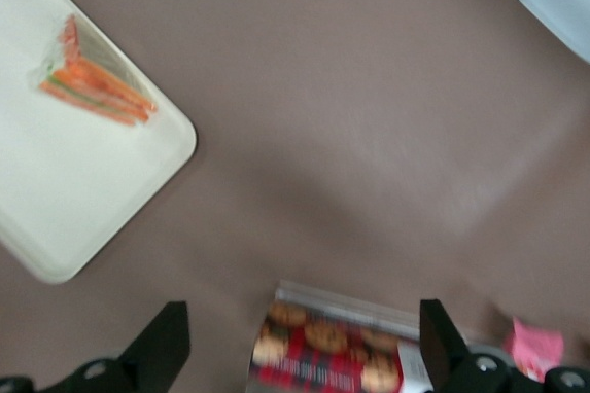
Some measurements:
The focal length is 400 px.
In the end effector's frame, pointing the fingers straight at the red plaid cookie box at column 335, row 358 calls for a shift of 0.4 inches to the right and 6.1 inches down.
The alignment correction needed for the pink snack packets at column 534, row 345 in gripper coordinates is 8.8 inches to the right and 6.7 inches down.
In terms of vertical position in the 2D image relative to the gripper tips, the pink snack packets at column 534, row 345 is further down.
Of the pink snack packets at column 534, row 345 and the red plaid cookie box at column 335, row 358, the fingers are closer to the red plaid cookie box.
